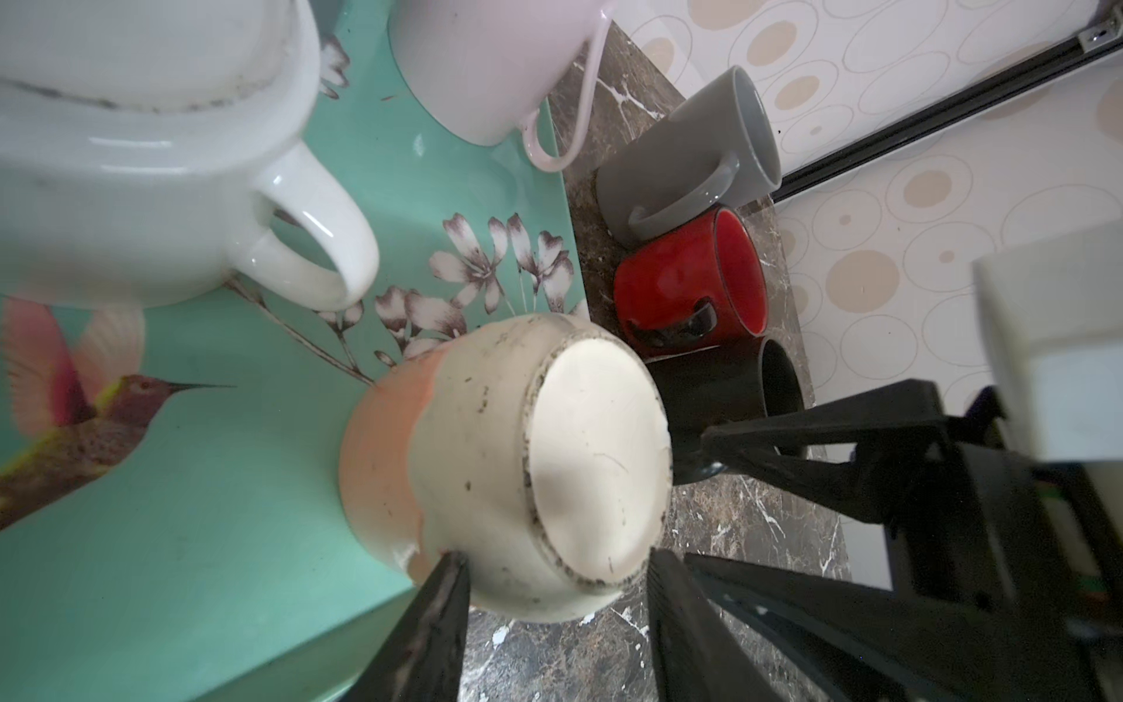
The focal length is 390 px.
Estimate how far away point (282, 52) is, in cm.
8.4
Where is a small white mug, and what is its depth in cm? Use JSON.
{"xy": [485, 57], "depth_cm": 18.3}
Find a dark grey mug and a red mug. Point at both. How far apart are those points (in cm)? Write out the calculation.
Dark grey mug: pixel (703, 159), depth ~ 25.4 cm
Red mug: pixel (692, 293), depth ~ 25.2 cm
Offset across the image ~ 8.2 cm
Depth offset = 25.4 - 25.2 = 0.2 cm
Distance = sqrt(offset across the image**2 + depth offset**2) = sqrt(8.2**2 + 0.2**2) = 8.2 cm
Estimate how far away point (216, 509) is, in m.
0.122
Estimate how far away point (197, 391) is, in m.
0.124
